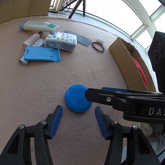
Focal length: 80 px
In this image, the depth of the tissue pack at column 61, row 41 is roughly 6.0 in.
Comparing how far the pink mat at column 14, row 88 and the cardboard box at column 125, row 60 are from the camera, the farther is the cardboard box.
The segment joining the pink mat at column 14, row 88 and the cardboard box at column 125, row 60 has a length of 11.5 in.
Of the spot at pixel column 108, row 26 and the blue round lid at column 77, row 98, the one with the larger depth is the spot at pixel column 108, row 26.
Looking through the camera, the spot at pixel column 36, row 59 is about 5.1 in away.
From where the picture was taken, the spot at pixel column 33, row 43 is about 5.6 in away.
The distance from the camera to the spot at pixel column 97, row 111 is 4.0 in.
